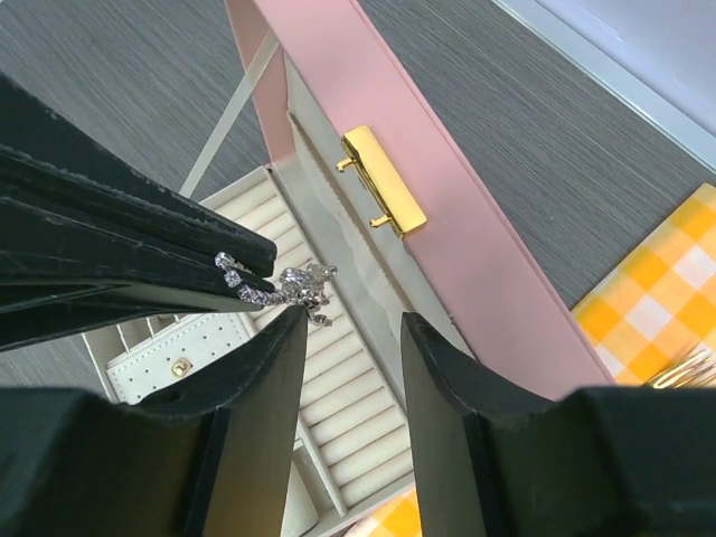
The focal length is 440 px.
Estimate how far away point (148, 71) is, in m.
0.418
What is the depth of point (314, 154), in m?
0.250
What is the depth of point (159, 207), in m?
0.089
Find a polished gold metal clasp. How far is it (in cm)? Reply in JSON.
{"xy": [376, 170], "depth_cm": 11.3}
